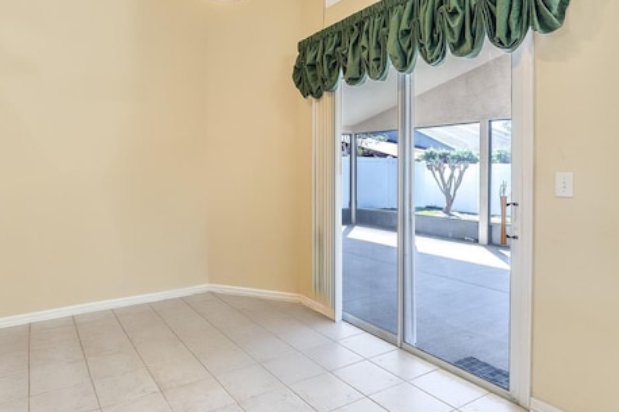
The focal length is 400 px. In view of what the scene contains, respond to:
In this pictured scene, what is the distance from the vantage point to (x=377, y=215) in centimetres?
352

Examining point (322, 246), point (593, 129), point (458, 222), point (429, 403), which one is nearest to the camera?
point (593, 129)

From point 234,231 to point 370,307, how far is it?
157 centimetres

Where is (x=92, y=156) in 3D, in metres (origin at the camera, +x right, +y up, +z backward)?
(-2.05, 0.47, -3.55)

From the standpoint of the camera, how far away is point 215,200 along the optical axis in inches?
169

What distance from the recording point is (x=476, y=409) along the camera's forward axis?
8.03 feet

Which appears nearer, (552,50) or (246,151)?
(552,50)

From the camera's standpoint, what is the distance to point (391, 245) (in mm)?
3366

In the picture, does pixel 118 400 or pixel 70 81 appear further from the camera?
pixel 70 81

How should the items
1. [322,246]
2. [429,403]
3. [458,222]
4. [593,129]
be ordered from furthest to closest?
[322,246]
[458,222]
[429,403]
[593,129]

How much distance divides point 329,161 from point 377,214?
633 millimetres

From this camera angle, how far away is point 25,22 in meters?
3.10

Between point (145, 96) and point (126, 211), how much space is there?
45.7 inches

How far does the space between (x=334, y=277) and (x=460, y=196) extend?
1.33 m

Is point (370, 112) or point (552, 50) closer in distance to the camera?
point (552, 50)

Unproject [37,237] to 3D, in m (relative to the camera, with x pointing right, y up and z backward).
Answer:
(-2.42, -0.28, -3.34)

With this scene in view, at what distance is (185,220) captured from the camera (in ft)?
13.7

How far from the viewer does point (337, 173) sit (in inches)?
143

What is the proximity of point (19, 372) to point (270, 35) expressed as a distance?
3.52m

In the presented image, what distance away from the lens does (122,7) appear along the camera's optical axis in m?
3.56

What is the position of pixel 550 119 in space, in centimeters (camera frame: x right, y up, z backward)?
(125, 46, -224)

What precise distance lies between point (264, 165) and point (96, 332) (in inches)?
84.5

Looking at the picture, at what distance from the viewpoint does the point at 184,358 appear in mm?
2881
